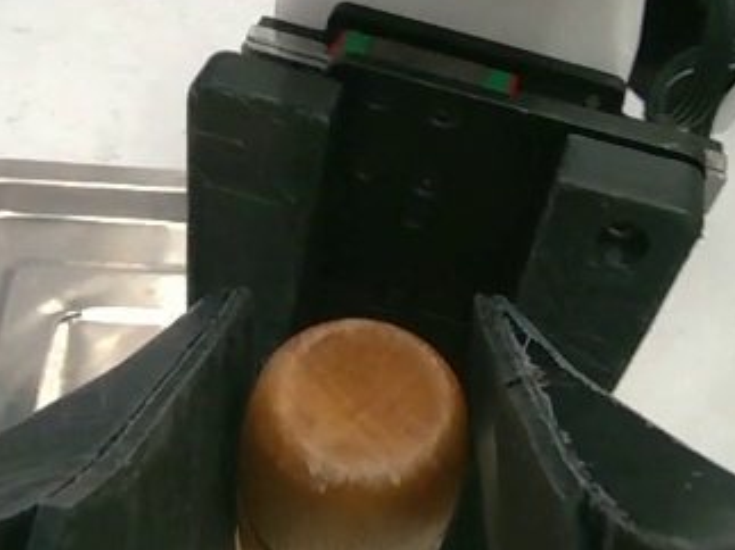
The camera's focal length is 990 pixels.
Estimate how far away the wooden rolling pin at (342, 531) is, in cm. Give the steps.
Actual size ≈ 2.4 cm
Edge pixels: (240, 522), (442, 540)
Size in the image = sqrt((442 - 240)^2 + (540 - 522)^2) = 203 px
Depth = focal length * actual size / size in the image = 990 * 2.4 / 203 = 11.7 cm
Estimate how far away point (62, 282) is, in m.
0.369
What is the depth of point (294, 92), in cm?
14.5
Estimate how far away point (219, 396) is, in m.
0.115
